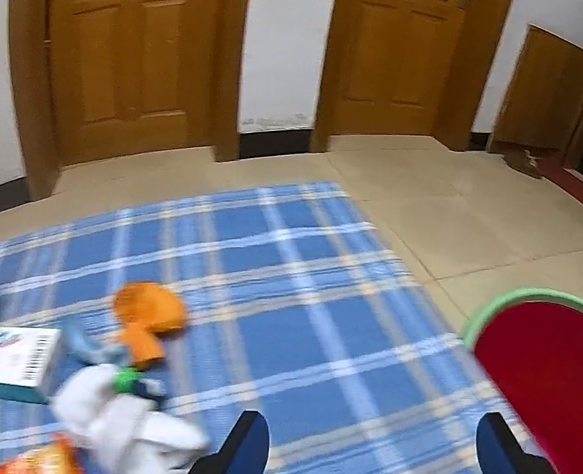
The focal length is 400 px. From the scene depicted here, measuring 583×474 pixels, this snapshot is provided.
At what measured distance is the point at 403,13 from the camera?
1.81 metres

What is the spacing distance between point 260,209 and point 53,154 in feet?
5.75

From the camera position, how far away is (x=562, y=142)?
232.5cm

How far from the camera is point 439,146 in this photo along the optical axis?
2214mm

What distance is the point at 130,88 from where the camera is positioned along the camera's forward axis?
1.68 m

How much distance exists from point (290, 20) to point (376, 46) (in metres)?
0.59

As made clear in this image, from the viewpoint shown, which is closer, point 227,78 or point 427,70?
point 227,78

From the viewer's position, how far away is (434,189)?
5.667ft

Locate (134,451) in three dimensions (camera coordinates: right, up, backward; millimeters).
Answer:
(-85, -101, -169)

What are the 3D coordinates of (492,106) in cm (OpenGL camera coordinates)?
(114.5, 83.8, -208.4)

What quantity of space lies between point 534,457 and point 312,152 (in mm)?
1920

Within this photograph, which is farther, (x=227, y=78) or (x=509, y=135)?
(x=509, y=135)

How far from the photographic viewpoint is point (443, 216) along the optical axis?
5.010 feet

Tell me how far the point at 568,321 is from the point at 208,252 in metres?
0.37

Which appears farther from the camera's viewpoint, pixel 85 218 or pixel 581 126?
pixel 581 126

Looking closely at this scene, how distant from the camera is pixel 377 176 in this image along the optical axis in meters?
1.76

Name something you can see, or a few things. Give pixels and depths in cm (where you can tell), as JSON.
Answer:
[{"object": "blue plaid tablecloth", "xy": [317, 309], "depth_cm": 29.0}, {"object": "basin", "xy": [581, 395]}, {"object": "white-teal box", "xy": [11, 361]}]

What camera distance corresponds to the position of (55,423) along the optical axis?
0.659ft
